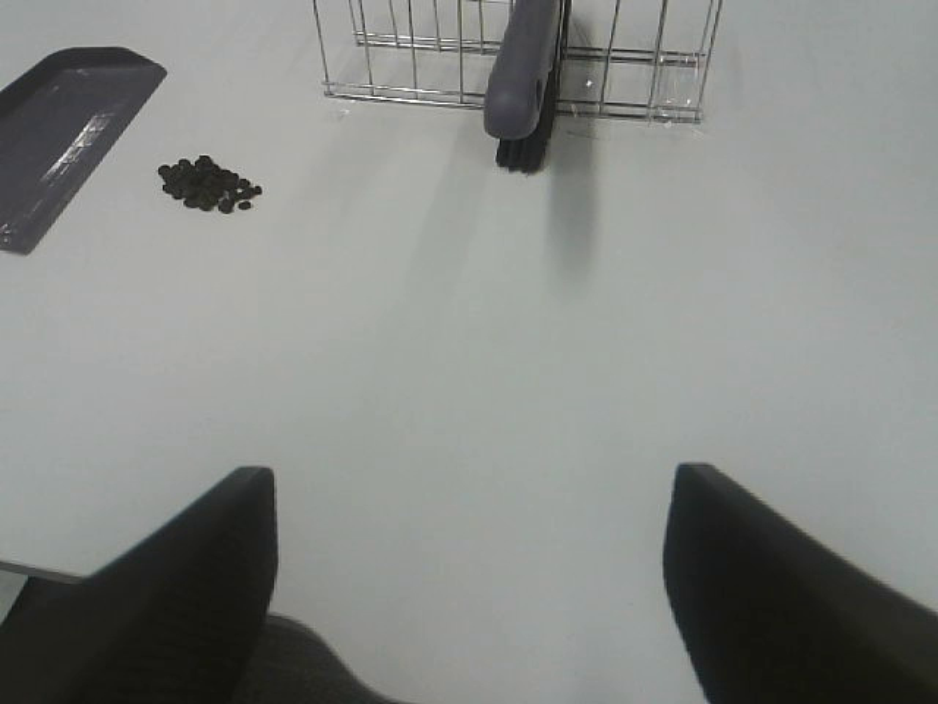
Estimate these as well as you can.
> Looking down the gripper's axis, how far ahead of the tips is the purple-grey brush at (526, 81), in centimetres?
27.8
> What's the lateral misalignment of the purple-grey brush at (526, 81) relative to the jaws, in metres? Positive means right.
0.034
